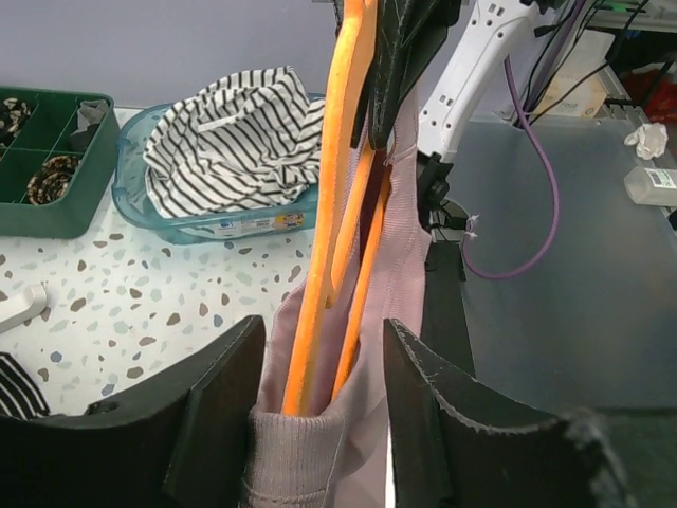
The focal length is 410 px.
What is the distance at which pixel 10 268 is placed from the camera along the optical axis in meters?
0.56

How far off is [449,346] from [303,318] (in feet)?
1.49

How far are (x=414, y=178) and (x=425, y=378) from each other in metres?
0.17

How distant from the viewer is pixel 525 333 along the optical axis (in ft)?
1.84

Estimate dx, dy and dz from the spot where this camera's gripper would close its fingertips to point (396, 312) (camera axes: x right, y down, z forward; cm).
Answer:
(3.8, 0.8, 9.2)

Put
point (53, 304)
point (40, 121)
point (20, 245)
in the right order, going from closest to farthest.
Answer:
point (53, 304) < point (20, 245) < point (40, 121)

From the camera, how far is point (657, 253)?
2.170 feet

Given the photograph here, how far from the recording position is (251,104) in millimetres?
641

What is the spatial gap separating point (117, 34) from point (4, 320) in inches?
20.14

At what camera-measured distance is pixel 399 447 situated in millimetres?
104

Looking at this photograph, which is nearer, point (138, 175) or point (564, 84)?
point (138, 175)

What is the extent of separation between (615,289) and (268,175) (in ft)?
1.83

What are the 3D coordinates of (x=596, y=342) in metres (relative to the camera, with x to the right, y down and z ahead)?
(0.345, 0.117, 0.562)

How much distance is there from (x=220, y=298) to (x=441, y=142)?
0.35 m

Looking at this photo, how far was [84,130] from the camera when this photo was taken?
61.6cm

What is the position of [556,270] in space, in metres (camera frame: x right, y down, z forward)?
(0.322, 0.020, 0.624)

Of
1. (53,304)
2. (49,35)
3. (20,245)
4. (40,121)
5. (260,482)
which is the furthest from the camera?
(49,35)

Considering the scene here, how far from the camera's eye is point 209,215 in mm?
531

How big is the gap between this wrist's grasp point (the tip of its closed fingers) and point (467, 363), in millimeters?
430

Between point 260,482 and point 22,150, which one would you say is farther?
point 22,150

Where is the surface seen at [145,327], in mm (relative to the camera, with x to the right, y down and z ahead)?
(-257, 90, 527)

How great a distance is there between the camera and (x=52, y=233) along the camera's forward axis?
57.4 cm

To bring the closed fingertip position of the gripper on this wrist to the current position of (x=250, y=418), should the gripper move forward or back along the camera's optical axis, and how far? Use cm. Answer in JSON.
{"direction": "back", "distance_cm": 3.0}

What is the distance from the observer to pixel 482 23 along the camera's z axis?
0.46m

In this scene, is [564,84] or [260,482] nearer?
[260,482]

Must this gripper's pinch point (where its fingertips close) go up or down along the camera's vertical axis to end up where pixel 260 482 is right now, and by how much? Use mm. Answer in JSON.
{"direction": "down", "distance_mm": 37}

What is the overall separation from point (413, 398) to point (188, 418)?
4.4 cm
